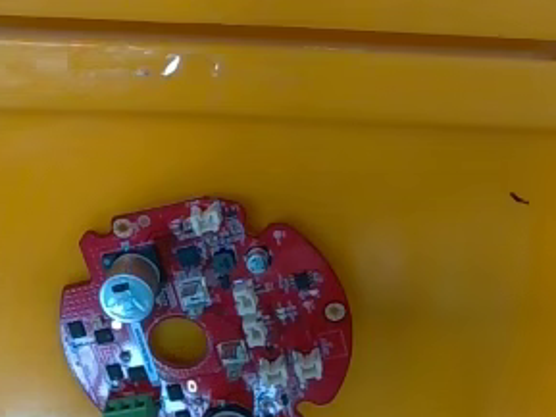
Query: Can the hand, opened 200 mm, get around the circuit board at x=274, y=323?
Result: Yes.
Query: How far away from the viewer does the circuit board at x=274, y=323 sit? Use mm. Digits only.
Result: 233
